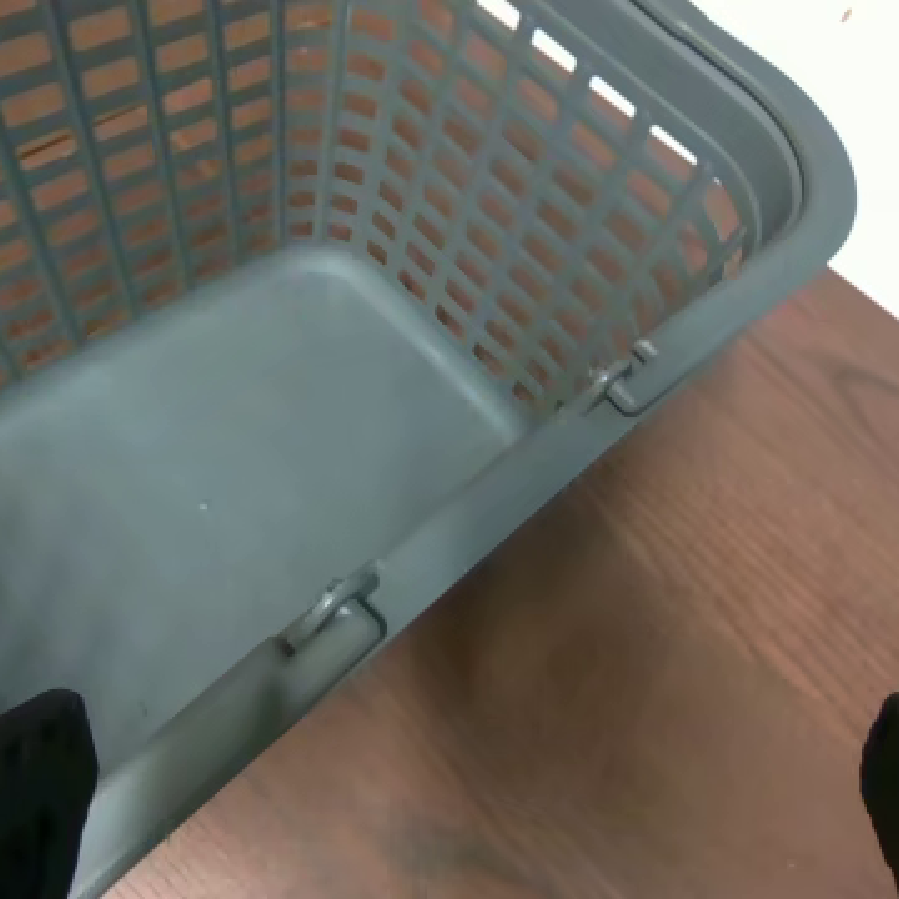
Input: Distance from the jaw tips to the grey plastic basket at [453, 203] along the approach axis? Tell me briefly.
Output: It's 38.6 centimetres.
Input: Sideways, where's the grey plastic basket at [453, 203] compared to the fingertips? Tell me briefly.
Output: About 1.1 centimetres left.
